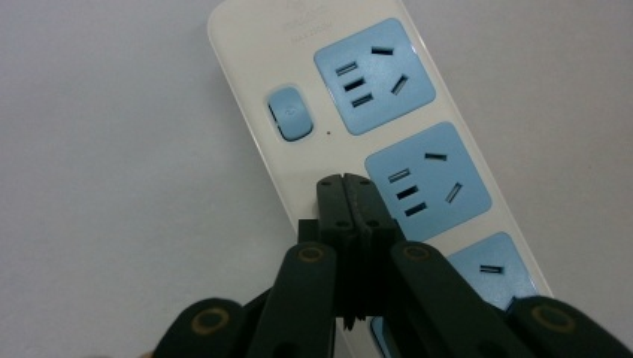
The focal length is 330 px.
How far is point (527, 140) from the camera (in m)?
0.143
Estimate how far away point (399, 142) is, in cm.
11.3
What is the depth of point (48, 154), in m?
0.145
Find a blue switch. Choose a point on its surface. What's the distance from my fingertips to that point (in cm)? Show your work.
Where the fingertips would meet: pixel (344, 200), depth ≈ 11.4 cm
Blue switch: pixel (290, 114), depth ≈ 11.4 cm
Ahead = object depth − fingertip depth = 11.4 − 11.4 = 0.0 cm
Right of the fingertips ≈ -1.9 cm
Down from the fingertips ≈ -3.0 cm
Total distance = √(ahead² + right² + down²) = √(0.0² + (-1.9)² + (-3.0)²) = 3.6 cm
